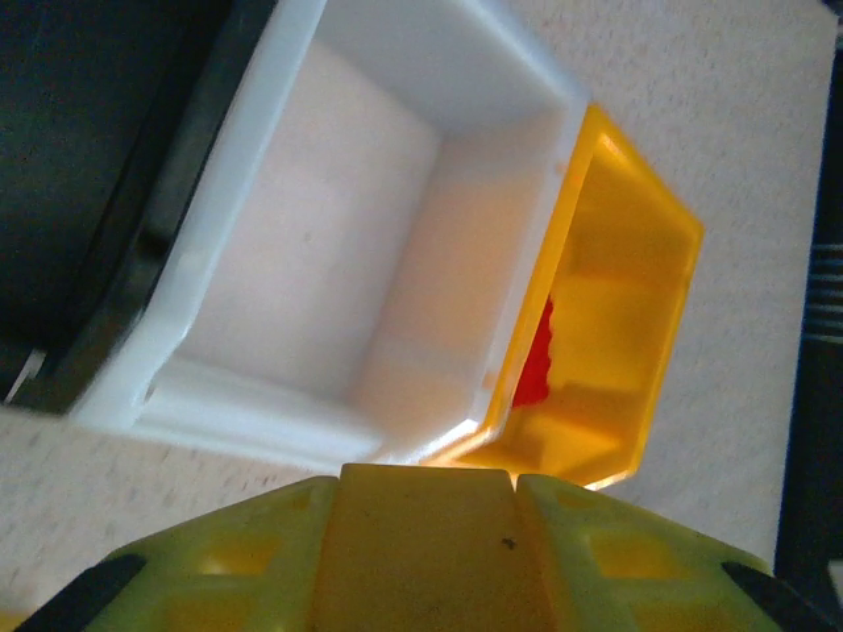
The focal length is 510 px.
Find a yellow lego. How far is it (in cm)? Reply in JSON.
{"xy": [422, 540], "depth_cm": 7.2}
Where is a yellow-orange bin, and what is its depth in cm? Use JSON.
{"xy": [619, 303], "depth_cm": 29.2}
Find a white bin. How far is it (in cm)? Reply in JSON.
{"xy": [329, 250], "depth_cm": 23.1}
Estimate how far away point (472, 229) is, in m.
0.22
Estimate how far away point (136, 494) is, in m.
0.20
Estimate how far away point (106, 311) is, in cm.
12.1
